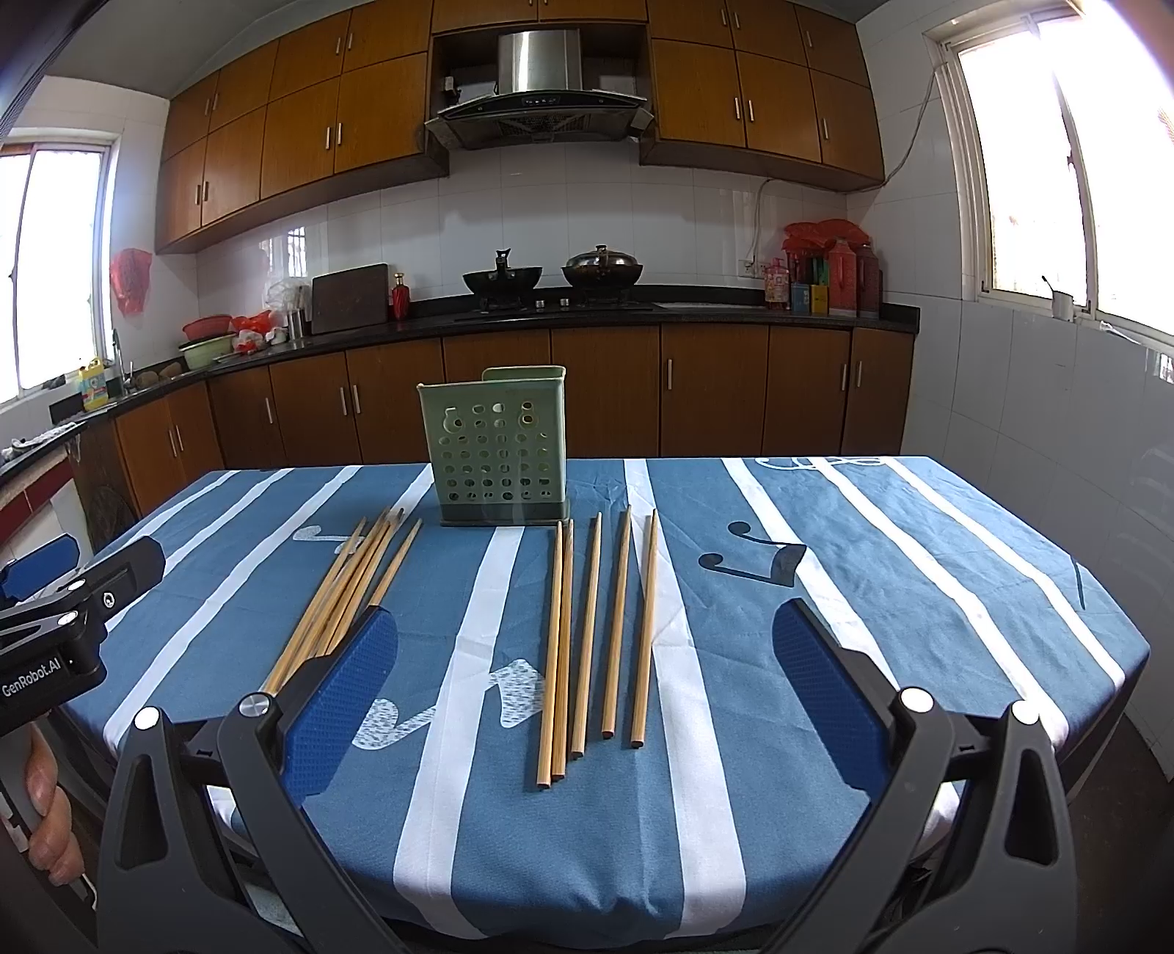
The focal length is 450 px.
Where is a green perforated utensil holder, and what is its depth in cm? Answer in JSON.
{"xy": [495, 432], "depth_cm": 40.1}
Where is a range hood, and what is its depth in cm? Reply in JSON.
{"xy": [540, 100], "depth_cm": 124.2}
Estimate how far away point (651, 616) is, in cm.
30.6
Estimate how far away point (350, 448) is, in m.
1.59
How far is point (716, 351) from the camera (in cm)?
153.9
